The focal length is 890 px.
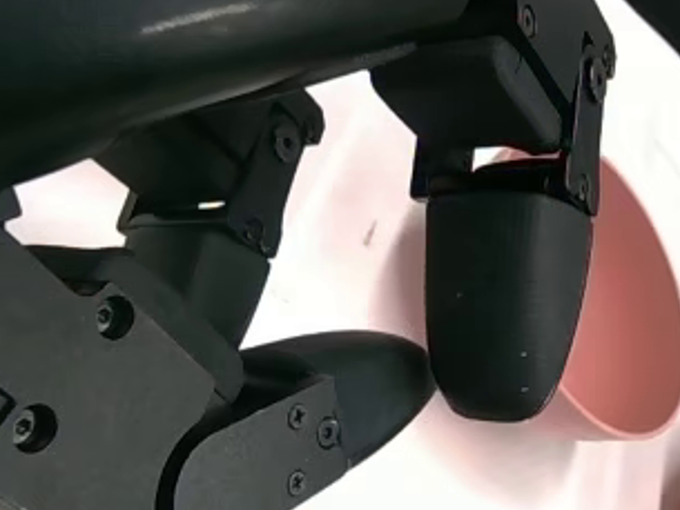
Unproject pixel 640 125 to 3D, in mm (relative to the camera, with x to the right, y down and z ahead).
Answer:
(182, -79, 515)

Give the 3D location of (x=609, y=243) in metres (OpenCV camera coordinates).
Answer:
(0.113, -0.005, 0.359)

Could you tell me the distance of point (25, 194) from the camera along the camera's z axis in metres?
0.238

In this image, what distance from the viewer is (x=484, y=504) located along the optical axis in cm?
31.4

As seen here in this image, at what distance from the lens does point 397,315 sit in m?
0.318

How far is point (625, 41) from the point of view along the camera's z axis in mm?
546

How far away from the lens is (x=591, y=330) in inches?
14.17

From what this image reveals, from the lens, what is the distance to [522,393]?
13.1 centimetres

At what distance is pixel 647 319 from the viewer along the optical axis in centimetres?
35.3

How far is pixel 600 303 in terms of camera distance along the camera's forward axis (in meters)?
0.361

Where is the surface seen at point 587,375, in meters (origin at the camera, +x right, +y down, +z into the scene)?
(0.101, 0.050, 0.352)

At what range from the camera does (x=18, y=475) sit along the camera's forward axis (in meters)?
0.082
